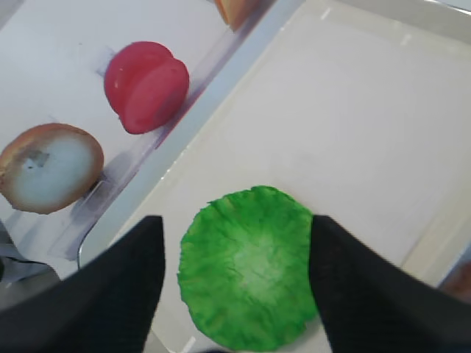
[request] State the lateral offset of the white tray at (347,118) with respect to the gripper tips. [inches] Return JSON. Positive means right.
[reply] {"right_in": 3.8}
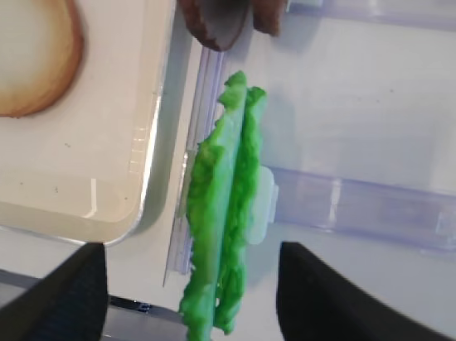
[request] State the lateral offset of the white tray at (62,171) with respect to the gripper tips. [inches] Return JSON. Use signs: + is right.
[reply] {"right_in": -3.4}
